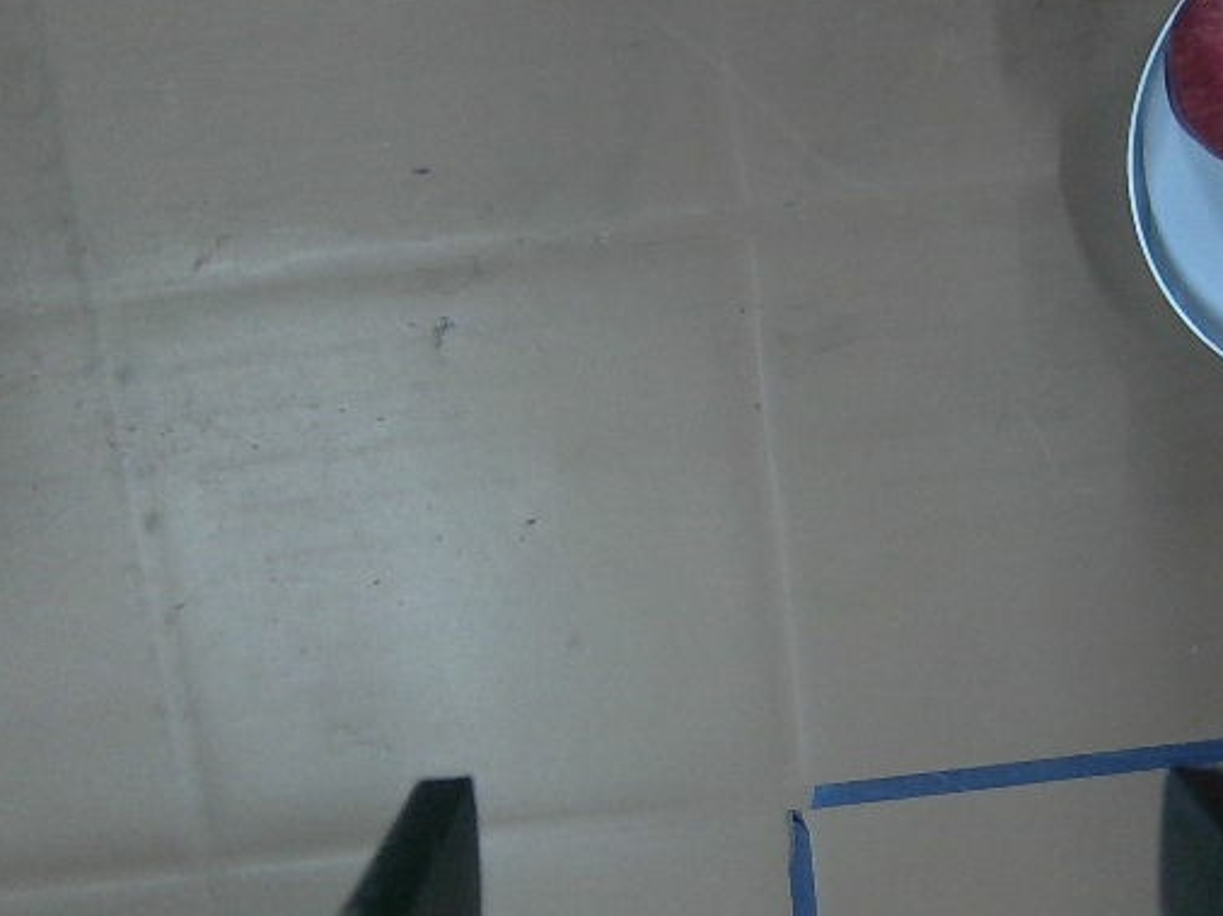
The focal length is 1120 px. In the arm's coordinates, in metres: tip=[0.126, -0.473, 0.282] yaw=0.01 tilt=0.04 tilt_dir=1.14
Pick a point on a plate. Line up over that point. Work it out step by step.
Plate: at (1200, 211)
Going straight down, the gripper lands at: (756, 493)
Offset right in the image ≈ 0.168 m
Offset up in the image ≈ 0.105 m
Image right, in the arm's axes = (cos(yaw), sin(yaw)) = (cos(0.01), sin(0.01)) = (1.000, 0.010)
Image up, in the arm's axes = (-sin(yaw), cos(yaw)) = (-0.010, 1.000)
Move = offset right * image right + offset up * image up = 0.168 * (1.000, 0.010) + 0.105 * (-0.010, 1.000) = (0.167, 0.107) m
Target = tip + move = (0.126, -0.473) + (0.167, 0.107) = (0.293, -0.366) m
Distance to move = sqrt(0.167^2 + 0.107^2) = 0.198 m
Already lined up (within 0.02 m)? 0.198 >= 0.02, so no
